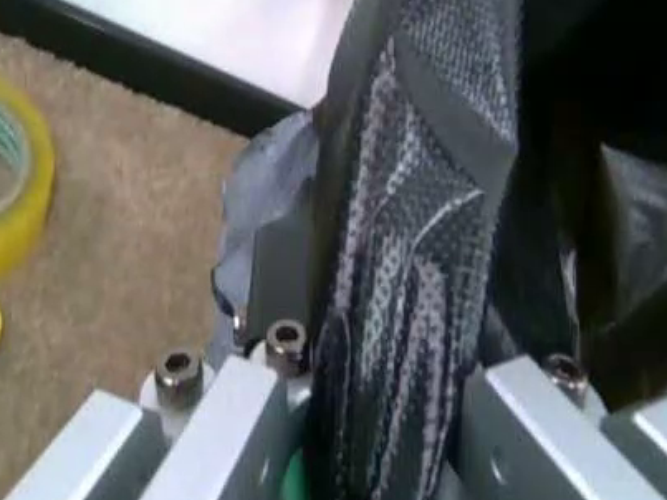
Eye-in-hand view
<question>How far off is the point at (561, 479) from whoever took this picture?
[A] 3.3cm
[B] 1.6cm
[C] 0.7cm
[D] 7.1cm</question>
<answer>[D] 7.1cm</answer>
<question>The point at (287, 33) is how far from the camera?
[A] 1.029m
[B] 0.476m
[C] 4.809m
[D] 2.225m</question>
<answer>[B] 0.476m</answer>
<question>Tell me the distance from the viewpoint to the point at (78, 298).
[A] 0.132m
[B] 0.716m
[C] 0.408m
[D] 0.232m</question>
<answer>[C] 0.408m</answer>
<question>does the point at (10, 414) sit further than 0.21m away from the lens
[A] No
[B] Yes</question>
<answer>[B] Yes</answer>
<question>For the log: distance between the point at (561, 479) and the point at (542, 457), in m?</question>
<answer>0.004m.</answer>
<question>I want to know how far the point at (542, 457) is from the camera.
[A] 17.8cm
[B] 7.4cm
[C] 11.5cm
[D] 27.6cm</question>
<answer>[B] 7.4cm</answer>
